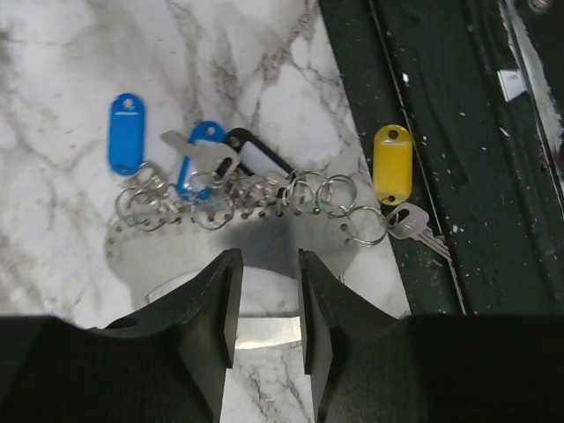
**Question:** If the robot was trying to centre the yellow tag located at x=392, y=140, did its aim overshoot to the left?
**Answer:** yes

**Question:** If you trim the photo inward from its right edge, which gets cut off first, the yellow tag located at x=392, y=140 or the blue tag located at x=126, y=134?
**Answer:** the yellow tag

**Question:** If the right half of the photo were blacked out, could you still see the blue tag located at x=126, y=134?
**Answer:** yes

